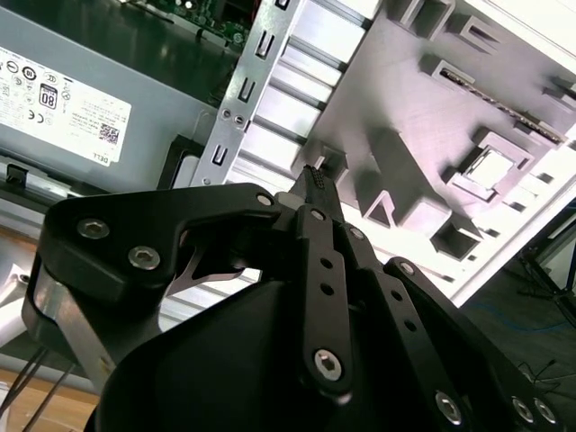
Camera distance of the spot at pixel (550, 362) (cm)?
185.6
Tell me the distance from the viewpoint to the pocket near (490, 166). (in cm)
35.0
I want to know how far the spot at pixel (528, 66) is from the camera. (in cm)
31.2
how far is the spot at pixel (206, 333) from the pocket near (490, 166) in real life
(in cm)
36.2
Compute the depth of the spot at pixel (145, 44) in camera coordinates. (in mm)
289
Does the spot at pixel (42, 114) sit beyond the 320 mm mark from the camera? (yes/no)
no
